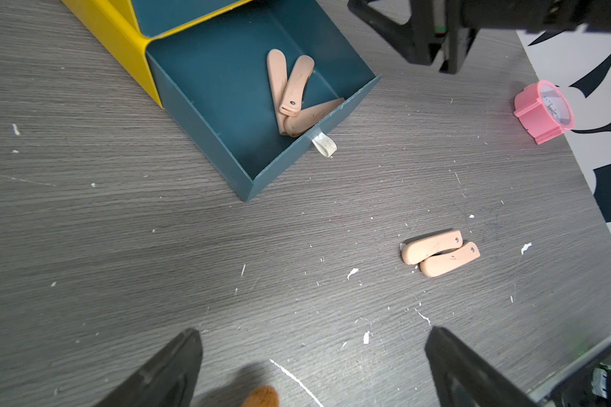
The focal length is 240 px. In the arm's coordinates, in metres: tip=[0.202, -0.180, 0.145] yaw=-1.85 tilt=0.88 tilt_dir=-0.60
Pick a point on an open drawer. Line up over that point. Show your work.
Open drawer: pixel (213, 94)
Going straight down, the gripper lands at: (255, 320)
Gap right in the picture ≈ -0.062 m
Gap up in the picture ≈ 0.209 m
Picture right, in the arm's axes = (cos(yaw), sin(yaw)) = (cos(-1.85), sin(-1.85)) = (-0.276, -0.961)
Picture up, in the arm's axes = (-sin(yaw), cos(yaw)) = (0.961, -0.276)
Move = gap right · picture right + gap up · picture up = -0.062 · (-0.276, -0.961) + 0.209 · (0.961, -0.276) = (0.218, 0.002) m
Goal = tip + move = (0.202, -0.180) + (0.218, 0.002) = (0.420, -0.178) m
Distance to move = √(0.218² + 0.002²) = 0.218 m
Already lined up (within 0.02 m)? 0.218 ≥ 0.02, so no
